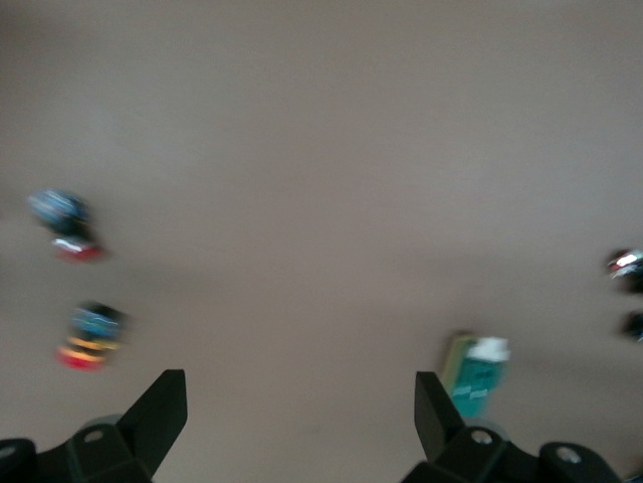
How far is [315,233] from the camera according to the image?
1.569 feet

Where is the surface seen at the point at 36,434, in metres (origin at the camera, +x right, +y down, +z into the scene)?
(-0.366, 0.239, 0.491)

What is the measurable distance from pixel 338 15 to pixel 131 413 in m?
0.46

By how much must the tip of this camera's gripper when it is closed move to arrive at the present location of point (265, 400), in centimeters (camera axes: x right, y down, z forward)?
(-6.6, 13.9, 33.9)

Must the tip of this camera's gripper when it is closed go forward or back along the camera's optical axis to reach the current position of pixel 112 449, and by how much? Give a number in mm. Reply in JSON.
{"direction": "back", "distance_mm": 64}

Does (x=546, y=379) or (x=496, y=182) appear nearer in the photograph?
(x=496, y=182)

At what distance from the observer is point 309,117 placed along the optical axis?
18.08 inches

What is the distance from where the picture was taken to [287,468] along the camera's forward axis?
51.8 cm

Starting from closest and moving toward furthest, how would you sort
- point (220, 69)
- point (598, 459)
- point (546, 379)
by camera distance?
point (598, 459) < point (220, 69) < point (546, 379)

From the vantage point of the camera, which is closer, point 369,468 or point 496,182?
point 496,182

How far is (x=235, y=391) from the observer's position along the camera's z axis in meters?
0.50

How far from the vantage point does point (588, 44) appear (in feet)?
1.53

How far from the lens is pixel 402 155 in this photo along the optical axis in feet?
1.55

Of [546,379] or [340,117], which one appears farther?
[546,379]

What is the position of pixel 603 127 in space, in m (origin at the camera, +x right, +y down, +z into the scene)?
(0.347, -0.147, 0.480)

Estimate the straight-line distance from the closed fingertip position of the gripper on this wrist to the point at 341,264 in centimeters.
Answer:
32.5

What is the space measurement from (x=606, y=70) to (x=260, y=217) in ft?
1.50

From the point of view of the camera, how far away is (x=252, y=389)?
0.50 metres

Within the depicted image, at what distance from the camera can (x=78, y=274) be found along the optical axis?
18.41 inches

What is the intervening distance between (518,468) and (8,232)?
1.834ft

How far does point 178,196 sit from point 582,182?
501 mm

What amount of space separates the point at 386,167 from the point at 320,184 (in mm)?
82

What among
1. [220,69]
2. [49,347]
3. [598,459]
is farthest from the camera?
[49,347]

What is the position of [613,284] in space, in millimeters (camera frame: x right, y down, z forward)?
(381, 51, 509)

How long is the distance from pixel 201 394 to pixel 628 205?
1.967ft

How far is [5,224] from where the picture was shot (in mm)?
455

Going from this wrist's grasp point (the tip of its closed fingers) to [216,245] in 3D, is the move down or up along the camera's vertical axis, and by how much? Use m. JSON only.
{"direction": "up", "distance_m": 0.063}
